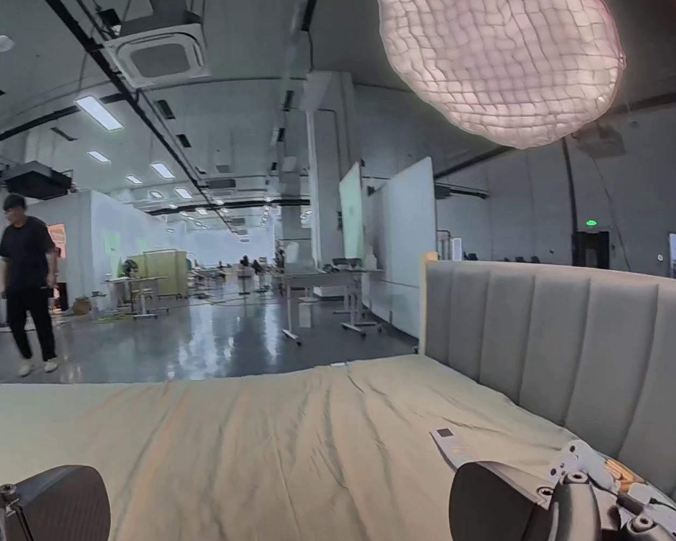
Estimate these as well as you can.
### I'd like the distance from the camera to the point at 96,245. (in metres) Just the number.
5.31

### Quick one: depth of the point at 134,102? (in metres) Just the number.
3.57

### Answer this for the image: the point at 319,87 closer to the camera than the point at 464,153? Write 1 for yes and 0 for no.
1

### Is the point at 321,96 nearer to the camera than the point at 205,95, or the other way round?
point at 321,96

### What distance is the point at 164,441 from the camera at? (in metres) Just the number.
0.50

